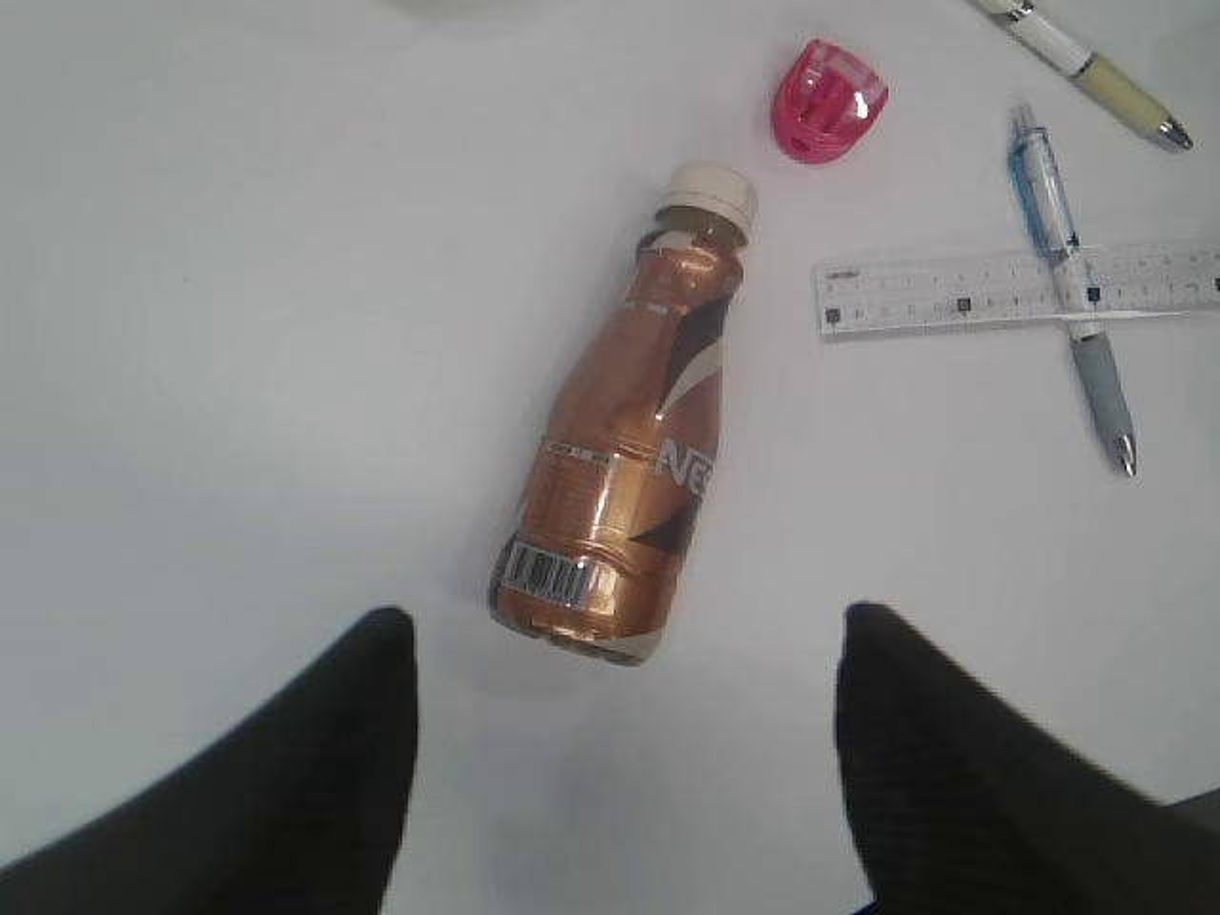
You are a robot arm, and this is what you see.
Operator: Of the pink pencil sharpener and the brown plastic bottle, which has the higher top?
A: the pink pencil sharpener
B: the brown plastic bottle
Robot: B
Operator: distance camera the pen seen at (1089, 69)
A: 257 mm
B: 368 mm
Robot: B
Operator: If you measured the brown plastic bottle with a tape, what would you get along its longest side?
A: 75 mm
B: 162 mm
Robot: B
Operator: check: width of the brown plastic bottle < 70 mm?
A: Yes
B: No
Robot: A
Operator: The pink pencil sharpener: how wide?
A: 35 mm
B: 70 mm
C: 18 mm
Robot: A
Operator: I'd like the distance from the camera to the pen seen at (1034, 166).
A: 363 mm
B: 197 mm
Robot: A
